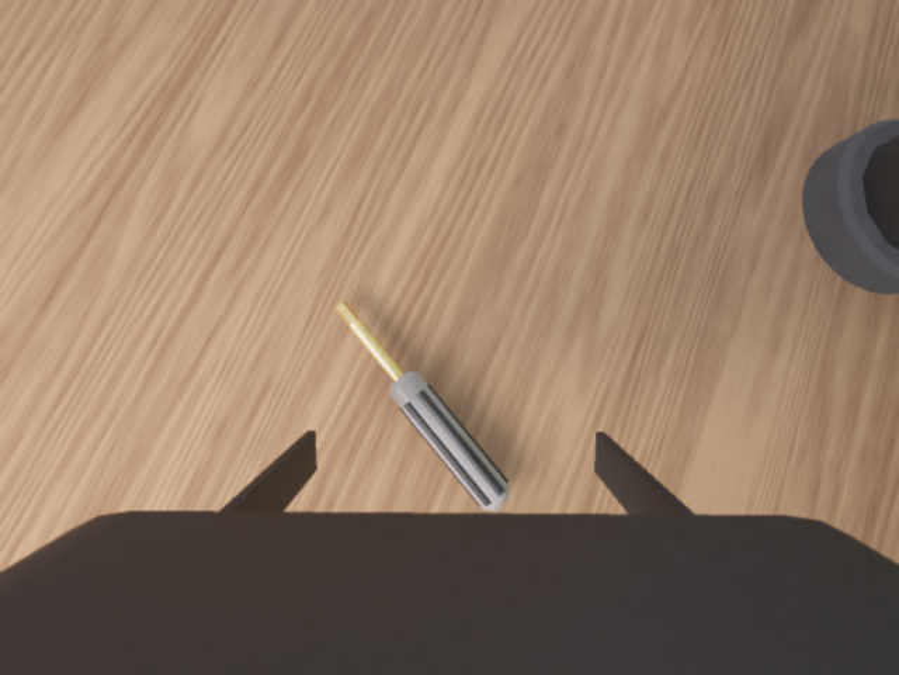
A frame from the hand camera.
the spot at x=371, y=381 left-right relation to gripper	left
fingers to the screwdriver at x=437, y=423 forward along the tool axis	2 cm
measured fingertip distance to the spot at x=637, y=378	10 cm
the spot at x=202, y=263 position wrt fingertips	11 cm left, 7 cm up, 4 cm forward
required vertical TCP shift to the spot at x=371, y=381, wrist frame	2 cm up
